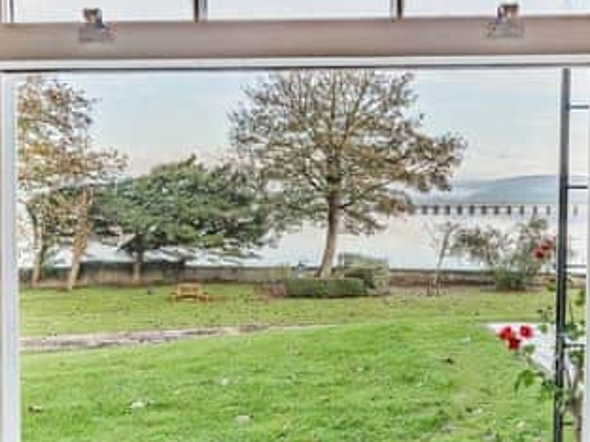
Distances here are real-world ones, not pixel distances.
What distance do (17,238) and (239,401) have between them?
526 mm

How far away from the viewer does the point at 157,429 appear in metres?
1.39

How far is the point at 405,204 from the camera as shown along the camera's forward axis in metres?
1.37

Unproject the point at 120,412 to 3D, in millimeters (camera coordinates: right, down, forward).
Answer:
(-339, 372, 1401)

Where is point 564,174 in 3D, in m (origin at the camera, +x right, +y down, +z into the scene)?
(0.49, -0.08, 1.35)

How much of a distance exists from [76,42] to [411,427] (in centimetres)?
94

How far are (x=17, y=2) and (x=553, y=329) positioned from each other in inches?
45.7

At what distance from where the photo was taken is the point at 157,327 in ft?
4.64

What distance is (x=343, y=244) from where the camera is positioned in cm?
139

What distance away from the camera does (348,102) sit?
1.37 meters

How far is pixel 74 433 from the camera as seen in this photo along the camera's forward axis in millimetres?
1392

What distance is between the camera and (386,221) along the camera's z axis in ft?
4.52

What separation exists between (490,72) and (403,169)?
23cm

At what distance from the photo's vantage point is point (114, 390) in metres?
1.41

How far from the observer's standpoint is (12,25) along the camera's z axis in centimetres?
131

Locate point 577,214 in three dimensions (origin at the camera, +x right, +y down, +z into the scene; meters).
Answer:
(0.51, -0.01, 1.35)

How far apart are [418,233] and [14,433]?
86 centimetres

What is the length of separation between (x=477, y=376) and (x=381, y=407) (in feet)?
0.62
